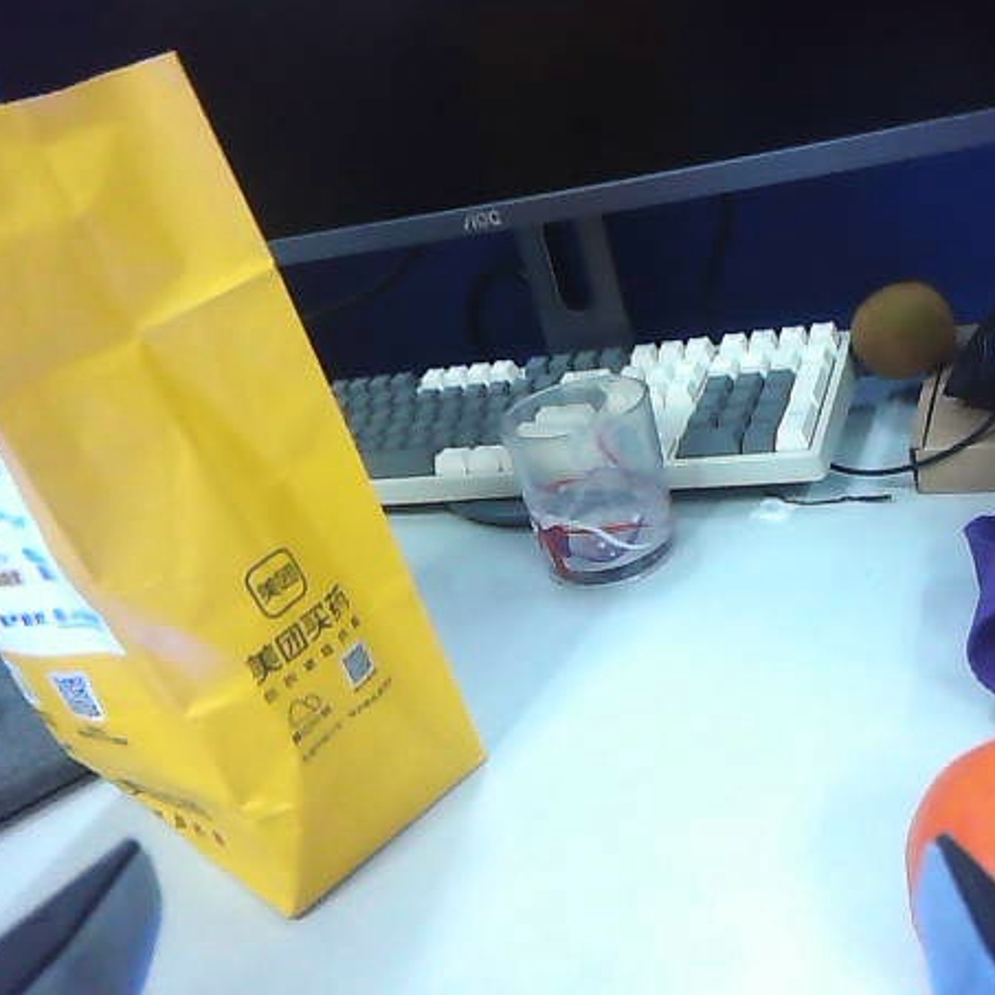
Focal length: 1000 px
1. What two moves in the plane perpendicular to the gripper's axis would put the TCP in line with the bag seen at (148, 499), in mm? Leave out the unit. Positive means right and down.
-145, 90
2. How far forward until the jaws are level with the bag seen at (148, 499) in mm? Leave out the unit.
194
